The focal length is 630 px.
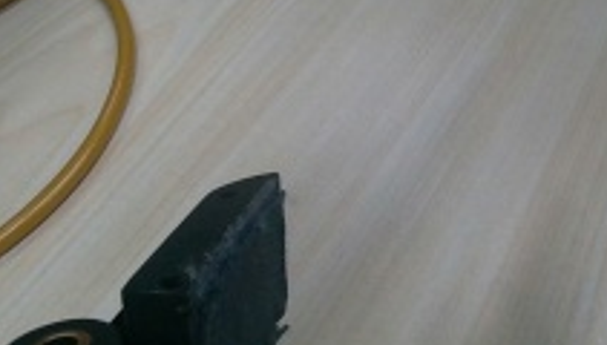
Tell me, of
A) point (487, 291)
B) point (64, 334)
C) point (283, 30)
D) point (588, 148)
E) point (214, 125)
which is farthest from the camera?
point (283, 30)

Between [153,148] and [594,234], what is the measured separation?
0.411ft

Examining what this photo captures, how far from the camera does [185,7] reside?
0.22 meters

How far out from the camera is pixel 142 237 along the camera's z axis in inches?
6.80

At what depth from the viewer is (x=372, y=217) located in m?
0.17

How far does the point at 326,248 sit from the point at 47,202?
74mm

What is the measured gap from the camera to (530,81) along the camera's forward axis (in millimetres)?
188

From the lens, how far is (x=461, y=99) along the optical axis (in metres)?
0.19

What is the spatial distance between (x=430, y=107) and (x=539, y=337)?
76 millimetres

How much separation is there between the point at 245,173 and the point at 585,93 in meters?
0.11

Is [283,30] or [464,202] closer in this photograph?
[464,202]

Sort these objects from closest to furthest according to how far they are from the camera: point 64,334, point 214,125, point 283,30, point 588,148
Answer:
1. point 64,334
2. point 588,148
3. point 214,125
4. point 283,30

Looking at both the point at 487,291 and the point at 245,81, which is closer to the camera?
the point at 487,291

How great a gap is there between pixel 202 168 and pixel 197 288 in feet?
0.36

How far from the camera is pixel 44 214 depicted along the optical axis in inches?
6.99

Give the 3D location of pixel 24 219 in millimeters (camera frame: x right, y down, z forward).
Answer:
(-70, 12, 175)

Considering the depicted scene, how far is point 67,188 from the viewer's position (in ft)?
0.59

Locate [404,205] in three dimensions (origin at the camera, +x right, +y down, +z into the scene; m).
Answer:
(0.028, 0.009, 0.168)

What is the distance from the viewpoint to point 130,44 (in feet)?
0.69

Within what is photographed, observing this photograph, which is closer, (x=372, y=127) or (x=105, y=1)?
(x=372, y=127)

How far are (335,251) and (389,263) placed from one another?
0.048 ft

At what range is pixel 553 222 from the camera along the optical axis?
159mm

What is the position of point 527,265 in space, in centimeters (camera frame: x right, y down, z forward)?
(5.7, 2.4, 15.3)
